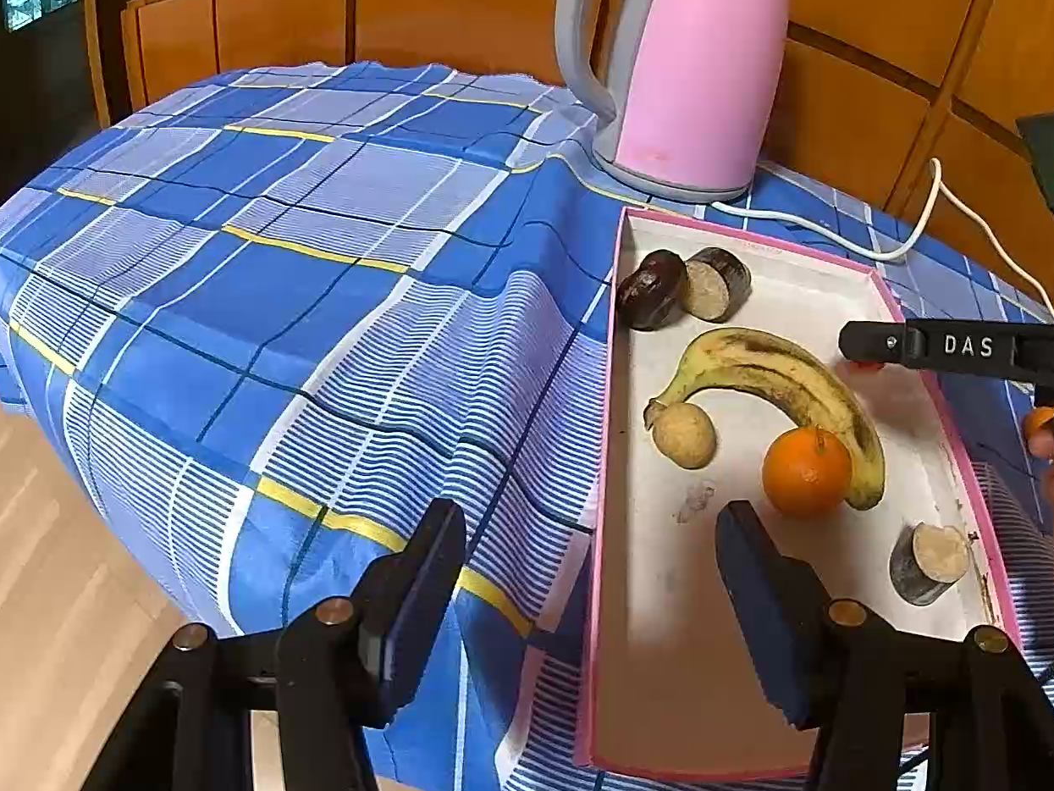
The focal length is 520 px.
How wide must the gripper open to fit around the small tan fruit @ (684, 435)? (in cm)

2.7 centimeters

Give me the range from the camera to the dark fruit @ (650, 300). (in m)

0.255 meters

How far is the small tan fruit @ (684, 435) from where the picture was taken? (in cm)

20.8 centimeters

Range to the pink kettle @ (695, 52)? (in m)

0.314 meters

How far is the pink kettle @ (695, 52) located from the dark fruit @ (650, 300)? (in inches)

8.1 inches

